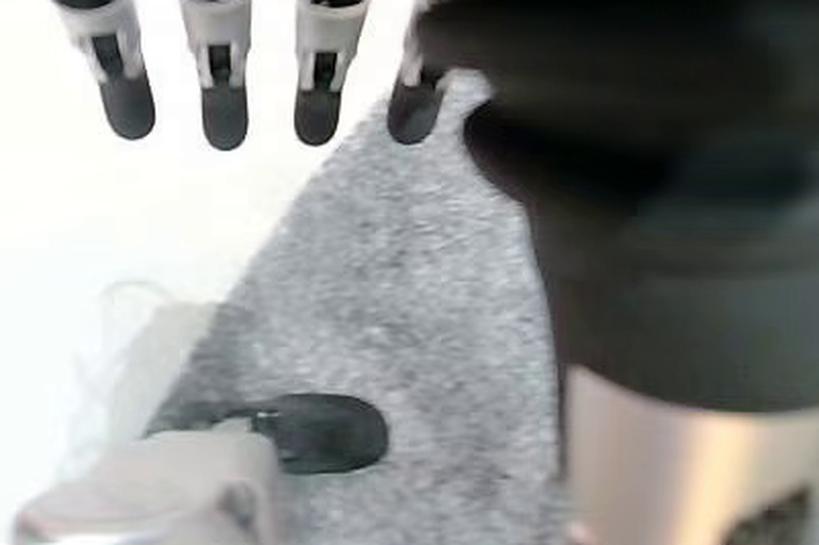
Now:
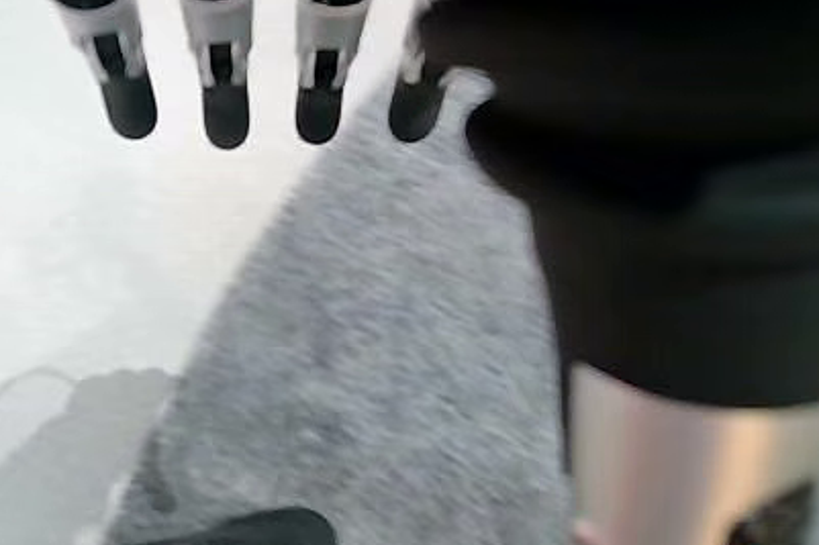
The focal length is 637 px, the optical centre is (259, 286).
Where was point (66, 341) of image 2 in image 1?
[153, 209]
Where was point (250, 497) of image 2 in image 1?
[308, 378]
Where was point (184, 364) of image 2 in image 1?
[263, 245]
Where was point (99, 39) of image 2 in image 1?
on the gripper
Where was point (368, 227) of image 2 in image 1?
hidden
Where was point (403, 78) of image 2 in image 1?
on the gripper
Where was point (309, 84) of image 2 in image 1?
on the gripper
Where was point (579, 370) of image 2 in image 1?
on the gripper
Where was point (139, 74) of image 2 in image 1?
on the gripper
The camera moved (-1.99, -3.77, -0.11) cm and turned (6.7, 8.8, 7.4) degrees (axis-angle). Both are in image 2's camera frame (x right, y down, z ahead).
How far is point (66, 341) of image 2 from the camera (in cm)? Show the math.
In image 1: (153, 209)
Lens distortion: small
Corrected for the turn = (153, 209) rotated by (-6.7, -8.8, -7.4) degrees = (46, 303)
Parallax in y = 303 - 341 = -38 px
Pixels from centre = 303 - 286 = 17 px
Depth = (focal length * move down - pixels from centre * move ahead) / parallax = (637 * (-3.77) - 17 * (-0.11)) / (-38) = (-2401.49 - (-1.87)) / (-38) = -2399.62 / (-38) = 63.1 cm
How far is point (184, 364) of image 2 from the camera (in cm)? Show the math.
In image 1: (263, 245)
Lens distortion: small
Corrected for the turn = (263, 245) rotated by (-6.7, -8.8, -7.4) degrees = (164, 326)
Parallax in y = 326 - 364 = -38 px
Pixels from centre = 326 - 286 = 40 px
Depth = (focal length * move down - pixels from centre * move ahead) / parallax = (637 * (-3.77) - 40 * (-0.11)) / (-38) = (-2401.49 - (-4.4)) / (-38) = -2397.09 / (-38) = 63.1 cm
